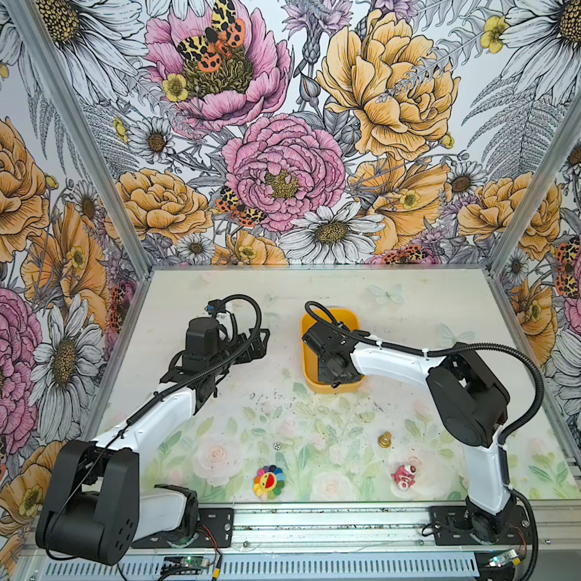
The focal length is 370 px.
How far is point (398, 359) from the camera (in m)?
0.606
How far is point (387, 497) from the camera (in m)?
0.796
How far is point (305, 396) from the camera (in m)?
0.945
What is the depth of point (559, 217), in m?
0.972
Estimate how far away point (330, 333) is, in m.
0.781
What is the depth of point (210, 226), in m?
1.152
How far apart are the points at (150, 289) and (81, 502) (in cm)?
84.0
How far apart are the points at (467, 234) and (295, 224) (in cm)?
55.7
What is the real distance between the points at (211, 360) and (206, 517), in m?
0.337
